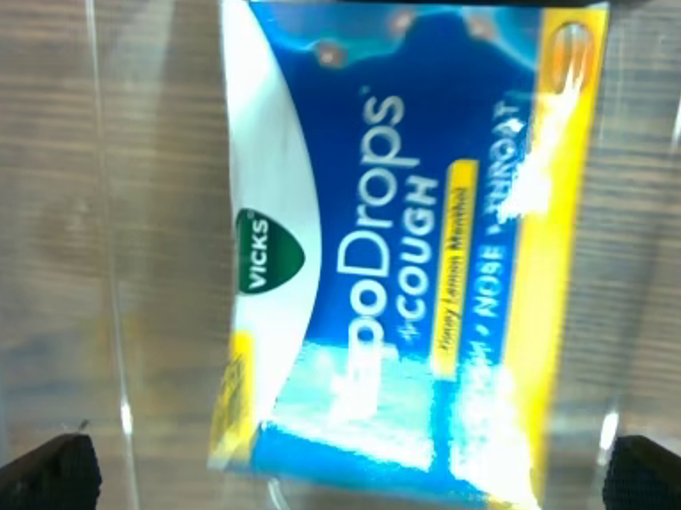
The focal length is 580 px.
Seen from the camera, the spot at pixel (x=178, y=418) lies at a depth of 20.2 centimetres.
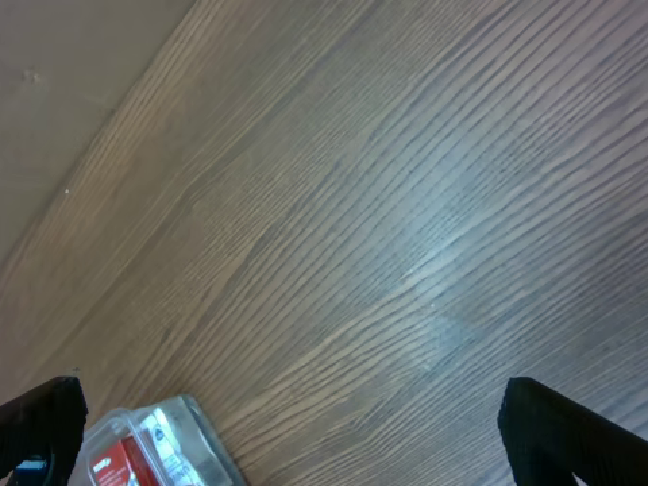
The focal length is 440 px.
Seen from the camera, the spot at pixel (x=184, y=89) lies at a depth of 47.6 centimetres.
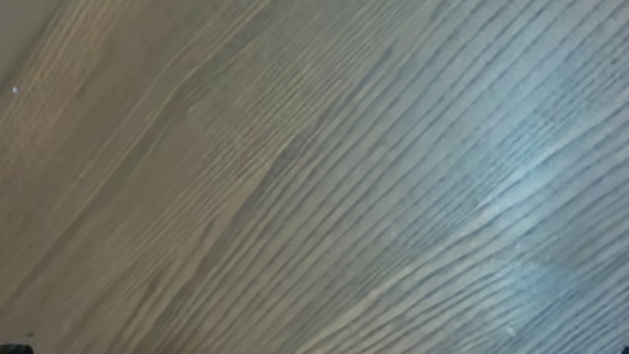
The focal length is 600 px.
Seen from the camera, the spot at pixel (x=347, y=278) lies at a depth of 42.4 centimetres.
